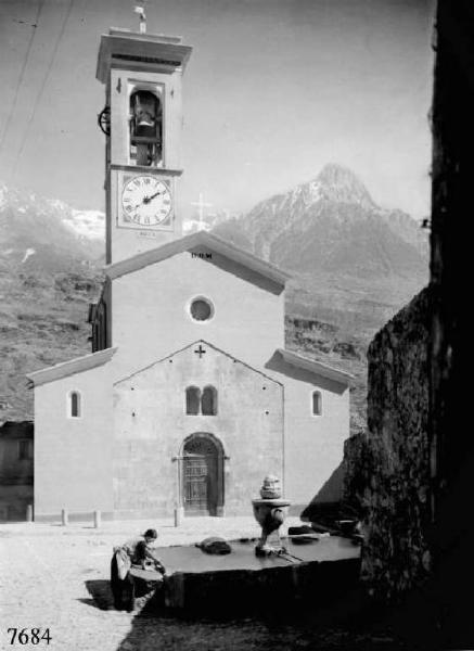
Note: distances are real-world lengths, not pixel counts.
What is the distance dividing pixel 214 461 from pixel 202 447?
60 cm

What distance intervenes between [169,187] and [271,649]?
20.6 m

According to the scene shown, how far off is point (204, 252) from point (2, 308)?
51529mm

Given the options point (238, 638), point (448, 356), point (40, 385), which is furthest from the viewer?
point (40, 385)

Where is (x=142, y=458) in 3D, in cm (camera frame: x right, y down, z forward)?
(-294, 414, 2489)

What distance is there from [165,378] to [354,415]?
2858cm

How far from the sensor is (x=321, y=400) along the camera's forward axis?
26.8m

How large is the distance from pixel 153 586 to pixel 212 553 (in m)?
2.18

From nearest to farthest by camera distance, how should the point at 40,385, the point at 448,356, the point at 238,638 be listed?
1. the point at 448,356
2. the point at 238,638
3. the point at 40,385

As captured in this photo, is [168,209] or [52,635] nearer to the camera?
[52,635]

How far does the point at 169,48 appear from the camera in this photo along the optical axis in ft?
88.5

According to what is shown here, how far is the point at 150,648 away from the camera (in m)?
9.21

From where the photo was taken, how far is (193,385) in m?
25.9

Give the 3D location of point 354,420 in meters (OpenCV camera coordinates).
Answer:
(7.36, 5.96, 50.19)

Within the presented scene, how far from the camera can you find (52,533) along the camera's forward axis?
2102 centimetres

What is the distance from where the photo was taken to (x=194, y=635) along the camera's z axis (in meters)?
9.77

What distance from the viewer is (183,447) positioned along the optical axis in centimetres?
2550

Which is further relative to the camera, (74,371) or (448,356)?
(74,371)

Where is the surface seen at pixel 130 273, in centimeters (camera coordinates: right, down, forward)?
(-349, -169, 2619)

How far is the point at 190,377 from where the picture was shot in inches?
1019

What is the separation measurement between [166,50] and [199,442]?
43.2 ft

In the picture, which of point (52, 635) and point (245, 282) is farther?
point (245, 282)

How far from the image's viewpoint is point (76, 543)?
62.5 feet
